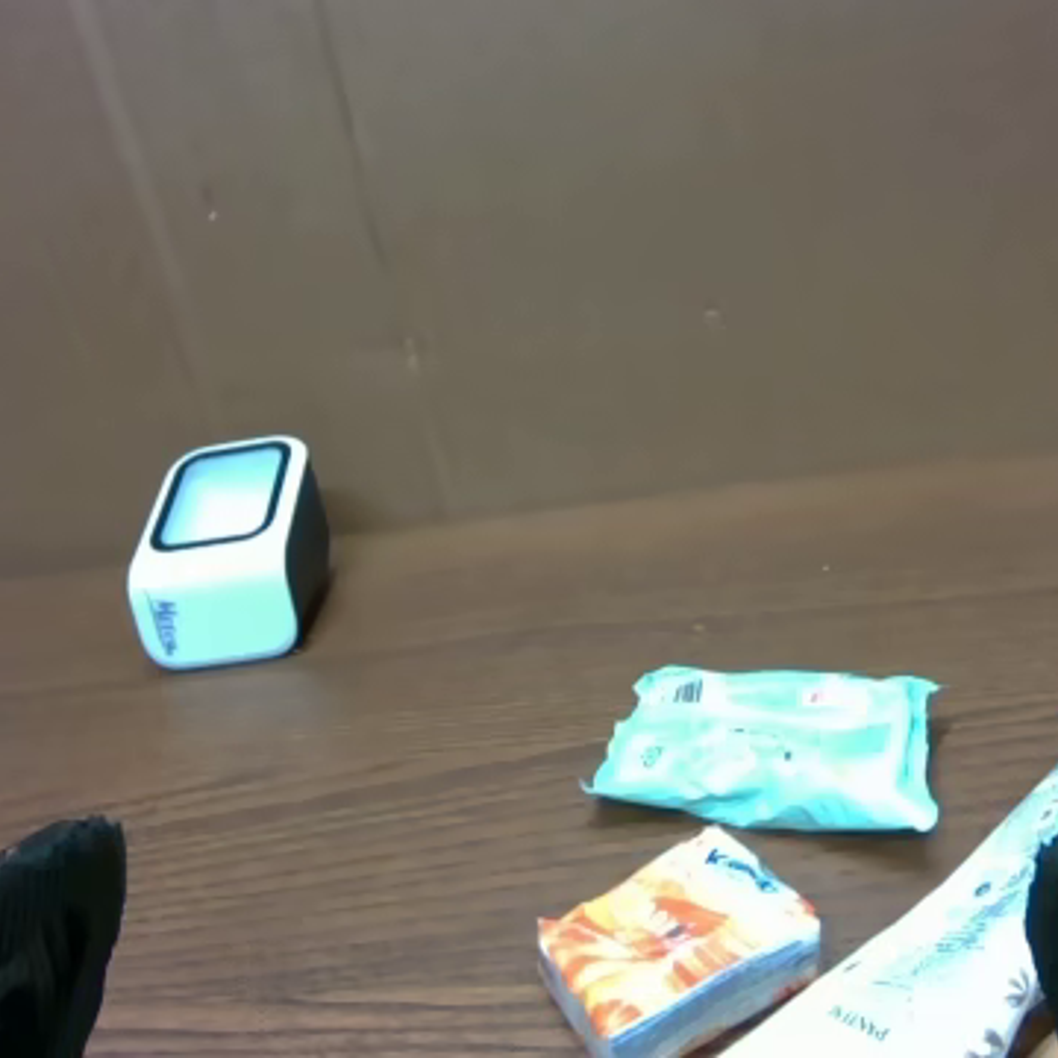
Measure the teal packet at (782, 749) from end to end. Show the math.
Physical size ≈ 11.8 cm
Endpoints: (610, 745), (928, 754)
Apparent size = √((928 - 610)² + (754 - 745)²) = 318 px
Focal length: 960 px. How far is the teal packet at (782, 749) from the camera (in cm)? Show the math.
Depth = focal length × physical size / apparent size = 960 × 11.8 / 318 = 35.6 cm
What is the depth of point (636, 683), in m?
0.448
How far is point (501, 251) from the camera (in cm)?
59.7
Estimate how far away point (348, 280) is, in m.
0.612
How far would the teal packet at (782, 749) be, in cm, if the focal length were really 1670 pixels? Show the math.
Depth = focal length × physical size / apparent size = 1670 × 11.8 / 318 = 62.0 cm
